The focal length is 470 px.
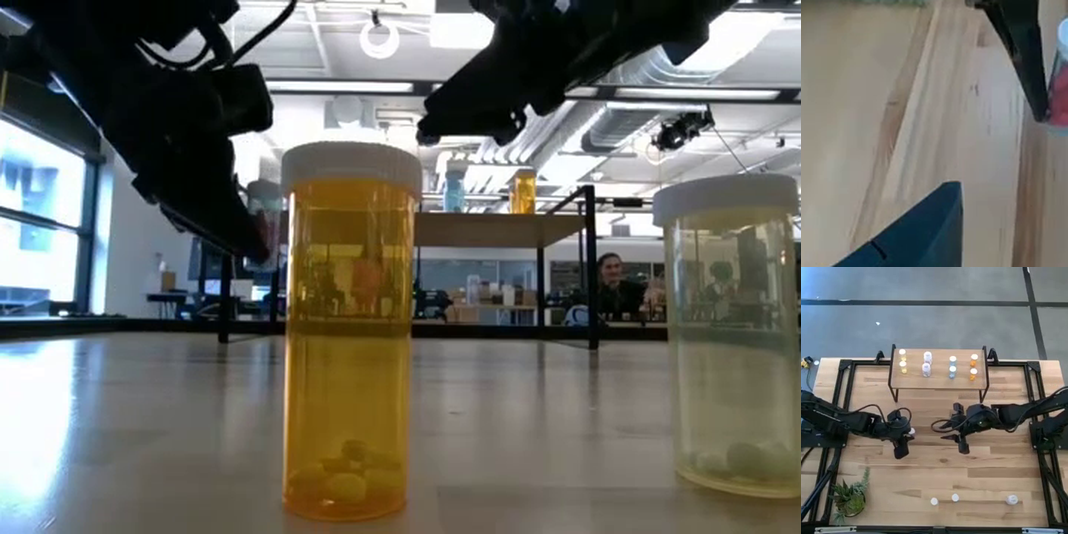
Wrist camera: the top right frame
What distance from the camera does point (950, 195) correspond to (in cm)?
9.7

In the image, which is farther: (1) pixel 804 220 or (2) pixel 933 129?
(2) pixel 933 129

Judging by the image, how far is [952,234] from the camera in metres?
0.088

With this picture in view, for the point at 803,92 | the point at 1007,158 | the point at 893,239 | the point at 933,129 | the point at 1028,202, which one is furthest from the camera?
the point at 803,92

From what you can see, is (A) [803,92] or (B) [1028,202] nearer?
(B) [1028,202]

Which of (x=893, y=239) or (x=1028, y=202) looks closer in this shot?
(x=893, y=239)

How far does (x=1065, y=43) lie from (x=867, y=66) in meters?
0.215

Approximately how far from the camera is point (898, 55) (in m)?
0.396

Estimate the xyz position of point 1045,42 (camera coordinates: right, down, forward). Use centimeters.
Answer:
(9.6, -7.8, 39.0)

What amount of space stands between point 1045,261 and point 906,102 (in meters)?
0.159

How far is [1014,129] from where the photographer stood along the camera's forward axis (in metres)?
0.333

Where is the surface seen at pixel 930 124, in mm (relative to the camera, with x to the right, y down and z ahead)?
(-2, -7, 344)

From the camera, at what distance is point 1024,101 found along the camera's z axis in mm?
349

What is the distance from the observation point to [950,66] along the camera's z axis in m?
0.381

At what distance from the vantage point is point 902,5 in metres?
0.439

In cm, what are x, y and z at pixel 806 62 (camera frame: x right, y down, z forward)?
(-10.5, -5.9, 40.1)

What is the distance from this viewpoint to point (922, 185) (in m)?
0.312

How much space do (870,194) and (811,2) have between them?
0.229 meters

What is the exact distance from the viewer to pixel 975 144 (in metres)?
0.328

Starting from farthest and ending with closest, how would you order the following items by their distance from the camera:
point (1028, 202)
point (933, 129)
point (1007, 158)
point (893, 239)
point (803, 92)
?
point (803, 92), point (933, 129), point (1007, 158), point (1028, 202), point (893, 239)

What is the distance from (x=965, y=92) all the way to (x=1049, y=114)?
127mm

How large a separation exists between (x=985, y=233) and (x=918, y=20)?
0.218 metres

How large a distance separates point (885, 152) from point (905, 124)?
28 mm
